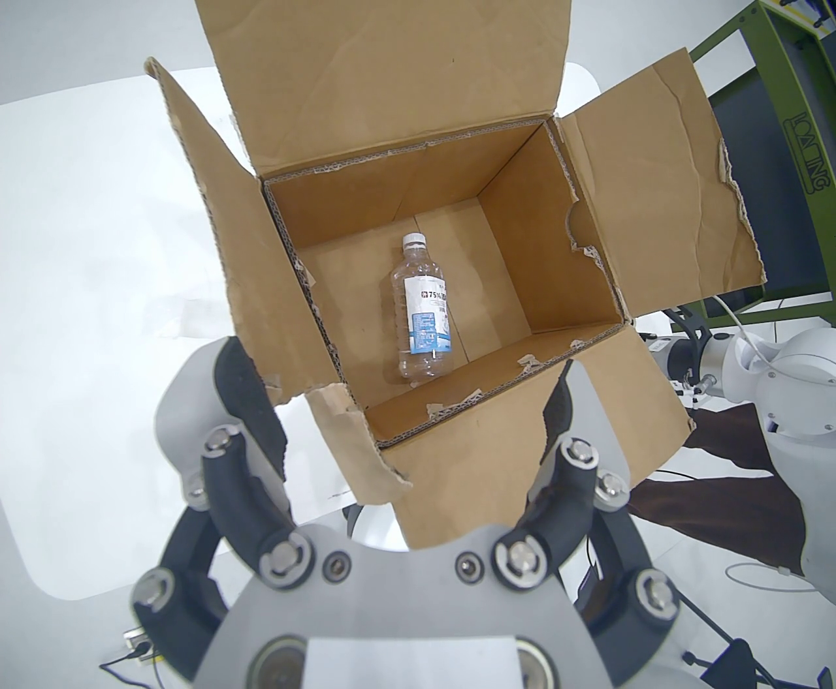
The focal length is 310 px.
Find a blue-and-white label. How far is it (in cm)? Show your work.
Pixel: (425, 293)
Opposite edges: (424, 276), (431, 351)
Size in pixels = sqrt((431 - 424)**2 + (351 - 276)**2) = 75 px
True size ~ 8.9 cm
Distance from the camera = focal length * true size / size in pixels = 310 * 8.9 / 75 = 36.8 cm
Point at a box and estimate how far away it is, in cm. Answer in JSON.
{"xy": [384, 121], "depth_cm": 24.8}
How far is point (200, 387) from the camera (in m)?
0.09
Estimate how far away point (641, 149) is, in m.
0.27
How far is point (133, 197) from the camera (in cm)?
34.5
